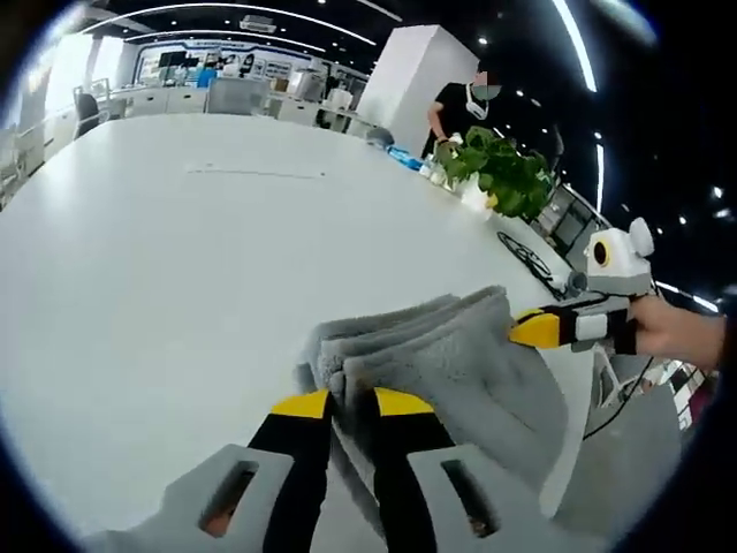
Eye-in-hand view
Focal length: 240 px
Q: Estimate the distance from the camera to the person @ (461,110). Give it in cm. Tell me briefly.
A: Around 122.5 cm.
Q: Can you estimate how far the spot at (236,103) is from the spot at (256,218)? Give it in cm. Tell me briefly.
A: I'd say 228.7 cm.
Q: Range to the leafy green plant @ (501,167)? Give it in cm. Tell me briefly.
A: It's 55.6 cm away.
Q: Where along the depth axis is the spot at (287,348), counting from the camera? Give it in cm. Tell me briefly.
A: Maybe 14.8 cm.
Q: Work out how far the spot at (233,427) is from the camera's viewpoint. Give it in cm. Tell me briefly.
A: Maybe 9.8 cm.
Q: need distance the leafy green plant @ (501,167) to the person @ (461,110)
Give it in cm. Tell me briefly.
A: I get 107.9 cm.
